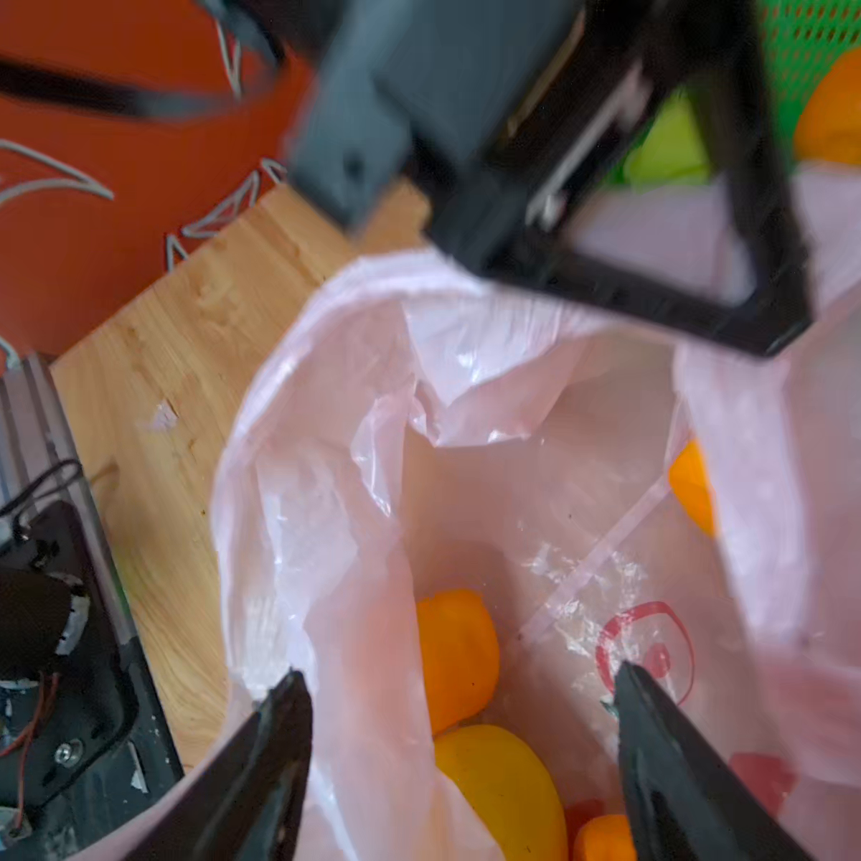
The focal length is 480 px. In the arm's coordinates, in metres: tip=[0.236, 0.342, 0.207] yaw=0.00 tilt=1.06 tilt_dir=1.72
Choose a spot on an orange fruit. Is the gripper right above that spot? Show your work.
Orange fruit: pixel (456, 649)
Where the gripper would land: (556, 723)
Error right in the picture ≈ -0.034 m
Error up in the picture ≈ 0.025 m
Picture right, in the arm's axes = (cos(yaw), sin(yaw)) = (cos(0.00), sin(0.00)) = (1.000, 0.000)
Picture up, in the arm's axes = (-sin(yaw), cos(yaw)) = (0.000, 1.000)
Move = error right × picture right + error up × picture up = -0.034 × (1.000, 0.000) + 0.025 × (0.000, 1.000) = (-0.034, 0.025) m
Target = tip + move = (0.236, 0.342) + (-0.034, 0.025) = (0.202, 0.367) m
Distance to move = √((-0.034)² + 0.025²) = 0.042 m
Lined up (within 0.02 m)? 0.042 ≥ 0.02, so no
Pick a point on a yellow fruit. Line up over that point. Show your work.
Yellow fruit: pixel (499, 789)
Where the gripper would land: (556, 723)
Error right in the picture ≈ -0.017 m
Error up in the picture ≈ -0.022 m
Picture right, in the arm's axes = (cos(yaw), sin(yaw)) = (cos(0.00), sin(0.00)) = (1.000, 0.000)
Picture up, in the arm's axes = (-sin(yaw), cos(yaw)) = (0.000, 1.000)
Move = error right × picture right + error up × picture up = -0.017 × (1.000, 0.000) + (-0.022) × (0.000, 1.000) = (-0.017, -0.022) m
Target = tip + move = (0.236, 0.342) + (-0.017, -0.022) = (0.219, 0.320) m
Distance to move = √((-0.017)² + (-0.022)²) = 0.028 m
Lined up before the move (within 0.02 m)? 0.028 ≥ 0.02, so no
